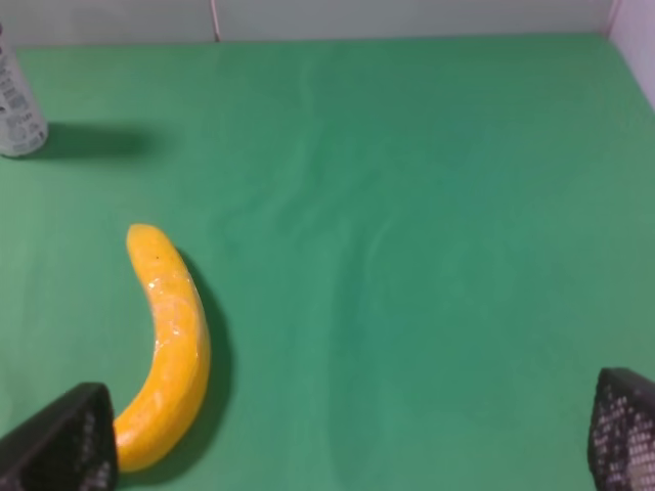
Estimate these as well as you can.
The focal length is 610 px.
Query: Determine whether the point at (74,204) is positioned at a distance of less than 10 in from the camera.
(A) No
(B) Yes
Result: A
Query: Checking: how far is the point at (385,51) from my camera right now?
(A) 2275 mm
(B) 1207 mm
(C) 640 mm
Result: C
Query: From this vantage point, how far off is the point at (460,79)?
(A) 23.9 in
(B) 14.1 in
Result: A
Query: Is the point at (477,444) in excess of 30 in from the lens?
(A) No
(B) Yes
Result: A
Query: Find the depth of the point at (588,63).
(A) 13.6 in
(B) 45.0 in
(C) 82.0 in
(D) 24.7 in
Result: D
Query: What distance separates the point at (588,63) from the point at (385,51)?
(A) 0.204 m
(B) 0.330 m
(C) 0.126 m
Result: A
